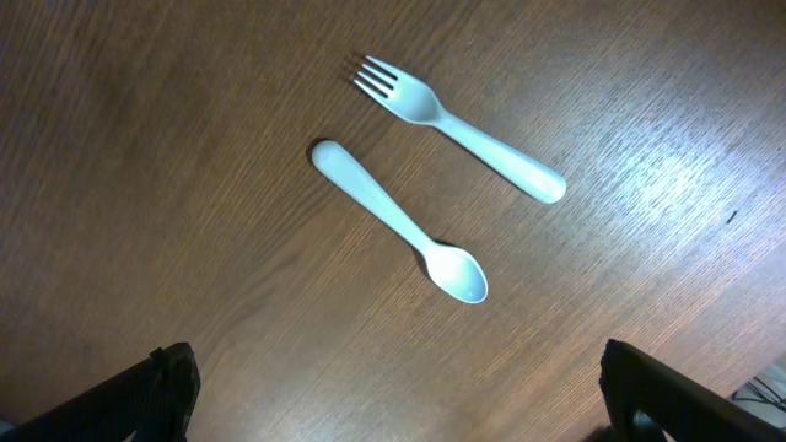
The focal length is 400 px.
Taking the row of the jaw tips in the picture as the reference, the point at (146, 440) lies below it.
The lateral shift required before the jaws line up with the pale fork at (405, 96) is 0.009 m right.
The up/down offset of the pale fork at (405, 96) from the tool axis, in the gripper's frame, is 0.038 m up.
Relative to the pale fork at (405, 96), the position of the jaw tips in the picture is lower.
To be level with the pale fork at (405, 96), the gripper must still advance 0.189 m.
